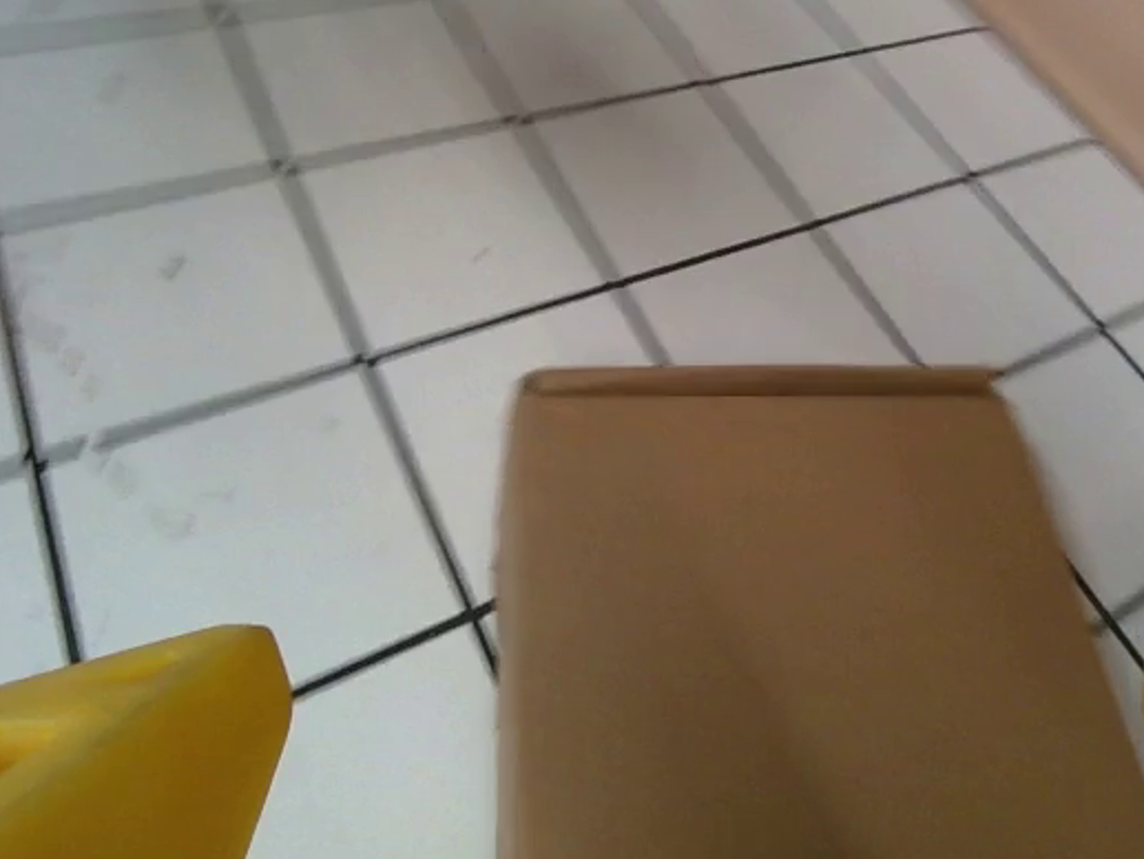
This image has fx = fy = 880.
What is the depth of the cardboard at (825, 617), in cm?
25.8
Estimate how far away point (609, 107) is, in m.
0.412
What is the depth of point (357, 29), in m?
0.406
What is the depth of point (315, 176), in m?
0.351
